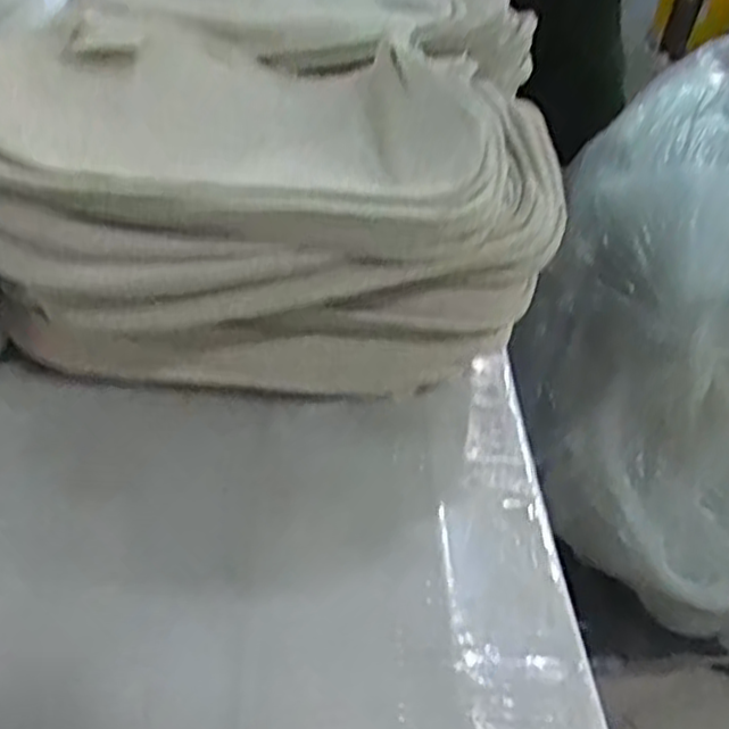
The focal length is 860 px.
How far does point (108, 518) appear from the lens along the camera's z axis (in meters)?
0.713

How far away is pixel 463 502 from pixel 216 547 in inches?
8.75

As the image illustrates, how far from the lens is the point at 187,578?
692 millimetres

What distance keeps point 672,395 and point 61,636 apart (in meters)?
0.915

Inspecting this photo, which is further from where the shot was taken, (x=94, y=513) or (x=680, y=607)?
(x=680, y=607)

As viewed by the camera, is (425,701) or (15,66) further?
(15,66)

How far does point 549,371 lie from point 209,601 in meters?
0.766

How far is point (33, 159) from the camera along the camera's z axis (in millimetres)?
699

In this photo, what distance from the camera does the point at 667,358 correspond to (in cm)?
123.9

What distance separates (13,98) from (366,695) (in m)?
0.558

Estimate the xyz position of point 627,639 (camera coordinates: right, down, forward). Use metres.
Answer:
(0.446, 0.467, 1.426)

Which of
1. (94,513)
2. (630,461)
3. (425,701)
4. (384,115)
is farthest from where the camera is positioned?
(630,461)

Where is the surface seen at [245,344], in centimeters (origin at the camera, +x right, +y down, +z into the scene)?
(-11.0, -1.8, 80.5)

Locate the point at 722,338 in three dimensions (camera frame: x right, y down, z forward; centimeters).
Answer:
(50.2, -3.6, 119.5)

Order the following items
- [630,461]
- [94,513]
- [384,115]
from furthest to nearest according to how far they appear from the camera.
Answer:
[630,461], [384,115], [94,513]

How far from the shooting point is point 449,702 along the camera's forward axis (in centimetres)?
62.9

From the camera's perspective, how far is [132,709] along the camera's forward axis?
24.20 inches

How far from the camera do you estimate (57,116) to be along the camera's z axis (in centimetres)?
74.5

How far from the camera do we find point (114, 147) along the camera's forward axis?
0.751 metres

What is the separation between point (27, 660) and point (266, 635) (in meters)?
0.174

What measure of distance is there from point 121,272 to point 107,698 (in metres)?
0.331

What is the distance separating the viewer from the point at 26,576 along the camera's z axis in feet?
2.196

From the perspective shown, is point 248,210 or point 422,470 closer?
point 248,210
